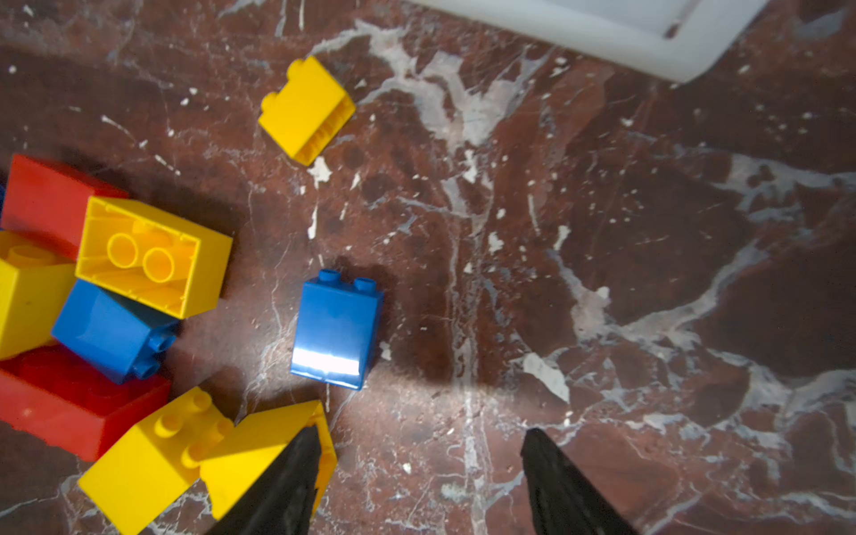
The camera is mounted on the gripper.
Going by the photo, to move the blue lego at 340,307 to where the yellow brick at 147,471 is, would you go right or left?
Answer: left
Image-space vertical direction needed to move the blue lego at 340,307 onto the yellow brick at 147,471: up or down?
Answer: down
